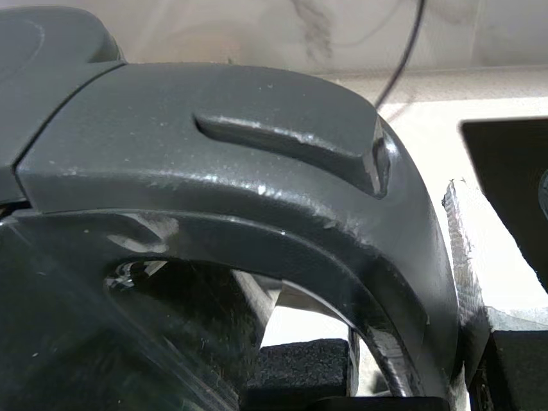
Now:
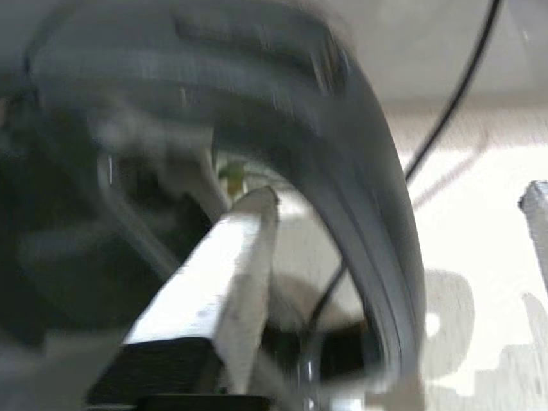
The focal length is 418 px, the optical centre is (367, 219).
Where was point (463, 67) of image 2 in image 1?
[395, 50]
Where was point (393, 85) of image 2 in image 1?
[352, 60]
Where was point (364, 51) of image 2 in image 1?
[336, 38]
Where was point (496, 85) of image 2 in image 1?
[414, 62]
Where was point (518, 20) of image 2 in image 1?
[425, 24]
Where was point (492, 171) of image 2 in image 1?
[412, 115]
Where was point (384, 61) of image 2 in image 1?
[348, 45]
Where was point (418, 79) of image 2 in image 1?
[368, 57]
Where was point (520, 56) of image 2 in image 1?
[427, 45]
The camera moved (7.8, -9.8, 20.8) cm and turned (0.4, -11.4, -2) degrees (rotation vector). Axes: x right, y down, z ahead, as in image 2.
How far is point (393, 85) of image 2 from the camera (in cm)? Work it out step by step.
In image 1: (352, 60)
Lens distortion: small
With the camera's turn undone = (352, 60) rotated by (-0.4, 11.4, 2) degrees = (441, 62)
Shift in x = 441 - 393 = 48 px
Pixels from centre = 441 - 367 = 74 px
Depth = (focal length * move right - pixels from centre * move ahead) / shift = (418 * 7.8 - 74 * 20.8) / 48 = (3260.4 - 1539.2) / 48 = 1721.2 / 48 = 35.9 cm
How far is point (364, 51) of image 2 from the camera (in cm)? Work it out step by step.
In image 1: (336, 38)
Lens distortion: small
With the camera's turn undone = (336, 38) rotated by (-0.4, 11.4, 2) degrees = (426, 41)
Shift in x = 426 - 364 = 62 px
Pixels from centre = 426 - 367 = 59 px
Depth = (focal length * move right - pixels from centre * move ahead) / shift = (418 * 7.8 - 59 * 20.8) / 62 = (3260.4 - 1227.2) / 62 = 2033.2 / 62 = 32.8 cm
